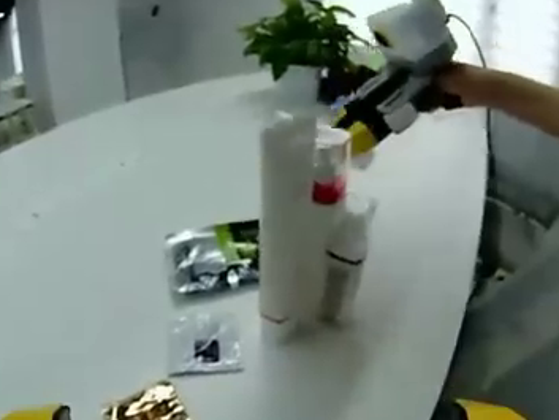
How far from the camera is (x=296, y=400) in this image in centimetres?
22.8

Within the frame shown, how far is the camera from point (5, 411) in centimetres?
17.6

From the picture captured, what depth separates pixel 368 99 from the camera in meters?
0.35

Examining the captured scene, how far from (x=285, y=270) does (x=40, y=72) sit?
2740 mm

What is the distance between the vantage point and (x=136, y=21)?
2.70m

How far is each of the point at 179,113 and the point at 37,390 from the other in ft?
2.77

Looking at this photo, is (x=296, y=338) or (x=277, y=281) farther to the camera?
(x=296, y=338)

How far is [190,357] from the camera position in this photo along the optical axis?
25.4 cm

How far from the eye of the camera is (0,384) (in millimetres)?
197

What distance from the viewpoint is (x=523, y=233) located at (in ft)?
3.69

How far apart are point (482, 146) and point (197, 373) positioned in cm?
97.6

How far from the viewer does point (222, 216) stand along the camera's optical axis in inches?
17.41

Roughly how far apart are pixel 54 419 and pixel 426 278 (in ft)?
1.23

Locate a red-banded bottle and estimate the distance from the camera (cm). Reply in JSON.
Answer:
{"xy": [328, 179], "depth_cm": 24.8}

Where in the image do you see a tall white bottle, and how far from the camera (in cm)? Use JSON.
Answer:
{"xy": [284, 216], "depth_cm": 20.6}

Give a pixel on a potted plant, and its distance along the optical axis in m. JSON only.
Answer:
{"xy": [304, 34], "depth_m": 0.922}

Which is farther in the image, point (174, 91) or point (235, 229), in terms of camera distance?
point (174, 91)

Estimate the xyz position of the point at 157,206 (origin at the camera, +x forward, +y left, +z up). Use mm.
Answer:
(461, 174, 8)

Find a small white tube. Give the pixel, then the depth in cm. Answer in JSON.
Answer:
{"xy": [346, 263], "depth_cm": 25.2}

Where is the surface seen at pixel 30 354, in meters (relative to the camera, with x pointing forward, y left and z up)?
(0.232, 0.237, -0.128)

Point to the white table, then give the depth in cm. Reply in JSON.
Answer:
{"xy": [27, 273], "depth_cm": 32.7}

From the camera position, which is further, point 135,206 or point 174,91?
point 174,91
